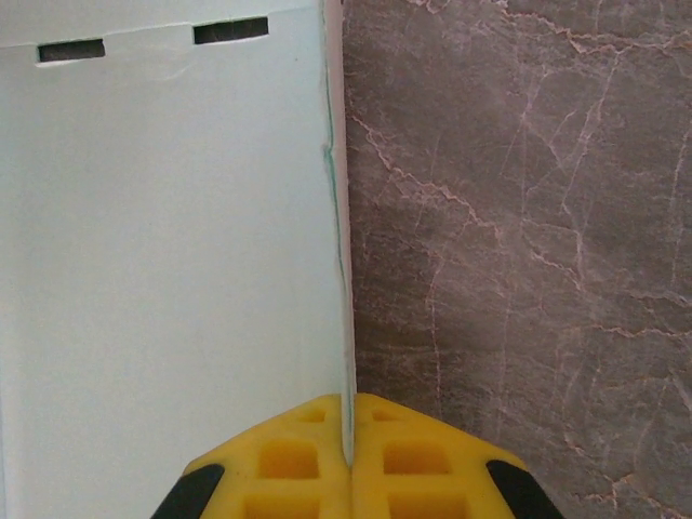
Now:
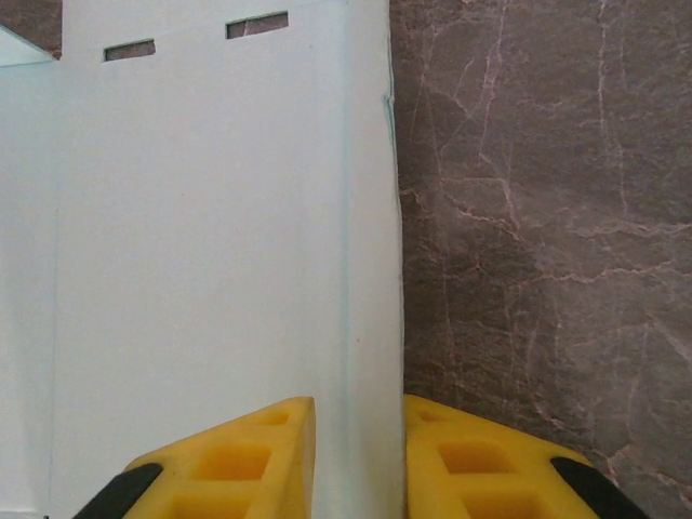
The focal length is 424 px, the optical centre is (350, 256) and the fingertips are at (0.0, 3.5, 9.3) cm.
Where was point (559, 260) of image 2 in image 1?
[610, 313]
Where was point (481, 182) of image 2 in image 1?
[558, 230]
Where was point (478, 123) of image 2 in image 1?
[566, 174]
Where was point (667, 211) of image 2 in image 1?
out of view
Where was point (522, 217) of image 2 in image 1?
[587, 270]
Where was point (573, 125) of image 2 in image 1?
[648, 197]
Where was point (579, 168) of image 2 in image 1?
[644, 236]
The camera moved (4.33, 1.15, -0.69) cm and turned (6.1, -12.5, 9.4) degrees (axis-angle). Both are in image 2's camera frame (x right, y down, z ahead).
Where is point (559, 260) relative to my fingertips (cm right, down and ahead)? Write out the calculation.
In image 1: (610, 313)
Lens distortion: small
With the camera's turn undone = (610, 313) rotated by (-6.1, 12.5, -9.4) degrees = (777, 314)
Parallax in x = 777 − 559 = 218 px
Pixels from centre = 777 − 350 = 427 px
Depth = (focal length × move right − pixels from centre × move ahead) ÷ parallax = (424 × 4.33 − 427 × (-0.69)) ÷ 218 = (1835.92 − (-294.63)) ÷ 218 = 2130.55 ÷ 218 = 9.8 cm
Right of the camera = (x − centre x) × depth ÷ focal length = (559 − 350) × 9.8 ÷ 424 = 4.8 cm
Down from the camera = (y − centre y) × depth ÷ focal length = (260 − 256) × 9.8 ÷ 424 = 0.1 cm
Offset = (right, down, depth) − fingertips = (4.8, 0.1, 9.8) − (0.0, 3.5, 9.3) = (4.8, -3.4, 0.5) cm
If I closed now, would that point be between the fingertips? no
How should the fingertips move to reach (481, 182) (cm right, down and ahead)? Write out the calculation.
In image 1: (558, 230)
Lens distortion: small
With the camera's turn undone = (558, 230) rotated by (-6.1, 12.5, -9.4) degrees = (682, 228)
Parallax in x = 682 − 481 = 201 px
Pixels from centre = 682 − 350 = 332 px
Depth = (focal length × move right − pixels from centre × move ahead) ÷ parallax = (424 × 4.33 − 332 × (-0.69)) ÷ 201 = (1835.92 − (-229.08)) ÷ 201 = 2065 ÷ 201 = 10.3 cm
Right of the camera = (x − centre x) × depth ÷ focal length = (481 − 350) × 10.3 ÷ 424 = 3.2 cm
Down from the camera = (y − centre y) × depth ÷ focal length = (182 − 256) × 10.3 ÷ 424 = -1.8 cm
Offset = (right, down, depth) − fingertips = (3.2, -1.8, 10.3) − (0.0, 3.5, 9.3) = (3.2, -5.3, 1.0) cm
If I closed now, would that point be between the fingertips? no
